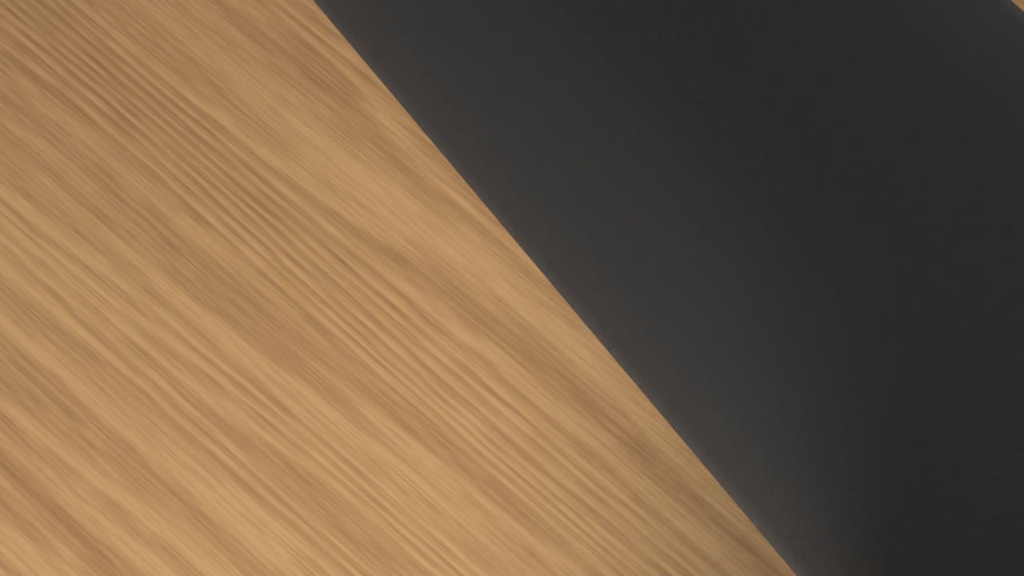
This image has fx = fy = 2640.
I'm trying to figure out how much farther back the point at column 781, row 566 is than the point at column 922, row 353. Any idea?
The point at column 781, row 566 is more remote from the camera than the point at column 922, row 353 by 20.8 inches.
the point at column 709, row 326 further than 22 inches from cam
True or false?
false
what depth is the point at column 812, row 454 at
Measured from the camera, the point at column 812, row 454 is 11.1 inches away.
Is the point at column 393, row 317 nearer than 71 inches to the camera or not? True or false?
true
distance camera the point at column 740, row 488
The image puts the point at column 740, row 488 at a depth of 11.7 inches.
Are the camera and the point at column 468, row 190 separated by more than 21 inches? True or false?
true
